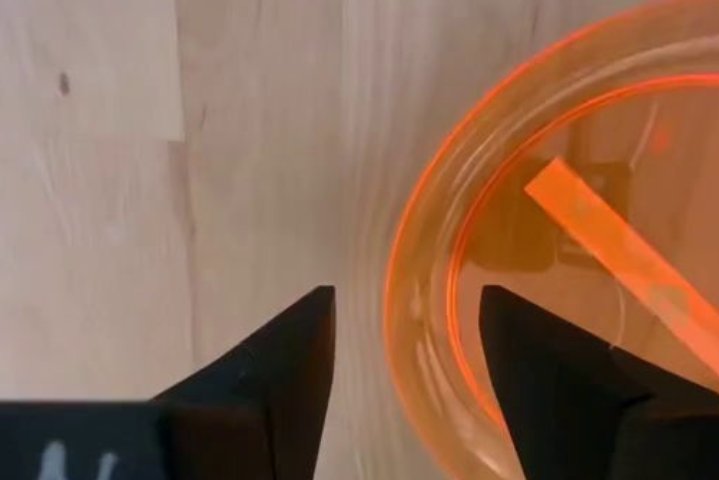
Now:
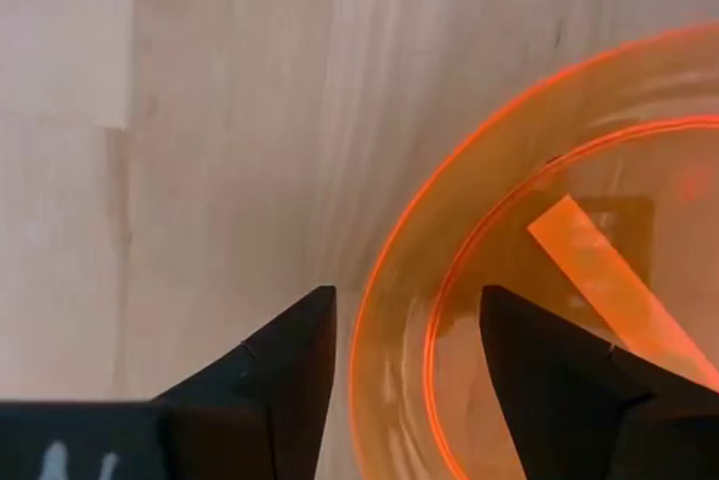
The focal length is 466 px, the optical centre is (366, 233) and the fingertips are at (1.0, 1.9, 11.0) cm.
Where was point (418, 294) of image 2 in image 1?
[438, 250]
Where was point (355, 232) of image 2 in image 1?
[380, 203]
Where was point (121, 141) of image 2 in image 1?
[180, 150]
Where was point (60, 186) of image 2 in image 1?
[134, 194]
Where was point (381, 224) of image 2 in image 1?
[401, 195]
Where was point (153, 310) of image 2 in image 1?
[219, 285]
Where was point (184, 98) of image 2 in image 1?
[227, 109]
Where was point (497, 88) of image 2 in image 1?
[487, 72]
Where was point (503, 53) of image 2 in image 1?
[489, 43]
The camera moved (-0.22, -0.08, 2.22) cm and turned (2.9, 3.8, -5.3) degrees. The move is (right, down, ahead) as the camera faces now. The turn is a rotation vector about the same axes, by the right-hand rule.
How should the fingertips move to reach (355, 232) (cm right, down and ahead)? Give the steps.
Match in image 1: (380, 203)
Lens distortion: small
Corrected for the turn = (380, 203) rotated by (-2.9, -3.8, 5.3) degrees = (351, 227)
Shift in y = 227 - 232 = -5 px, too small to triangulate
Estimated depth ≈ 11.4 cm
Right of the camera = (x - centre x) × depth / focal length = (355 - 366) × 11.4 / 466 = -0.3 cm
Down from the camera = (y - centre y) × depth / focal length = (232 - 233) × 11.4 / 466 = 0.0 cm
From the fingertips = (right, down, depth) - fingertips = (-0.3, 0.0, 11.4) - (1.0, 1.9, 11.0) = (-1.3, -1.9, 0.4) cm
Between the fingers? maybe
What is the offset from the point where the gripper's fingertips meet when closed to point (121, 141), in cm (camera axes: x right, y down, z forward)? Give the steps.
Match in image 1: (180, 150)
Lens distortion: small
Corrected for the turn = (180, 150) rotated by (-2.9, -3.8, 5.3) degrees = (153, 154)
Shift in x = 153 - 121 = 32 px
Pixels from centre = 153 - 366 = -213 px
Depth = (focal length × move right - pixels from centre × move ahead) / shift = (466 × (-0.22) - (-213) × 2.22) / 32 = (-102.52 - (-472.86)) / 32 = 370.34 / 32 = 11.6 cm
Right of the camera = (x - centre x) × depth / focal length = (121 - 366) × 11.6 / 466 = -6.1 cm
Down from the camera = (y - centre y) × depth / focal length = (141 - 233) × 11.6 / 466 = -2.3 cm
From the fingertips = (right, down, depth) - fingertips = (-6.1, -2.3, 11.6) - (1.0, 1.9, 11.0) = (-7.1, -4.2, 0.6) cm
Between the fingers? no
